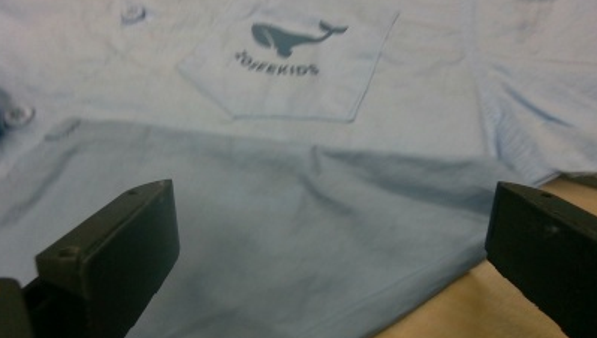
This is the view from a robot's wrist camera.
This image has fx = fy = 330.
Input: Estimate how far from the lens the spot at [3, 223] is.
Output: Roughly 0.114 metres.
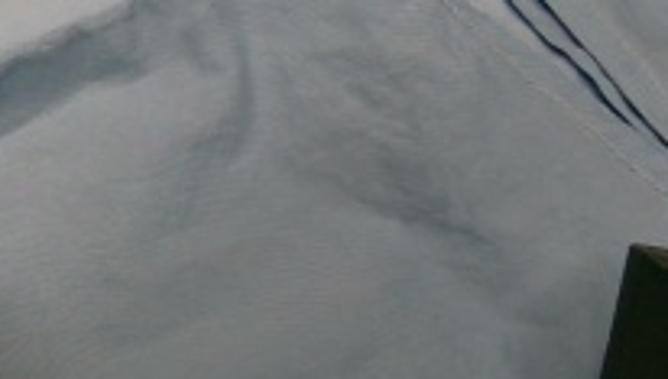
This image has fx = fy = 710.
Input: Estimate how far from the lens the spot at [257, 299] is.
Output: Roughly 0.127 metres.
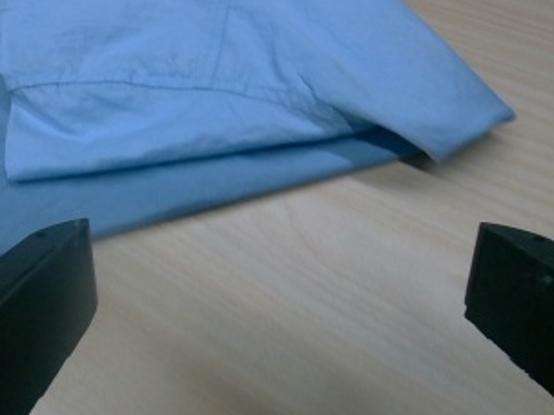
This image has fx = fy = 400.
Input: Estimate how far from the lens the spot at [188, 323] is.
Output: Roughly 0.133 metres.
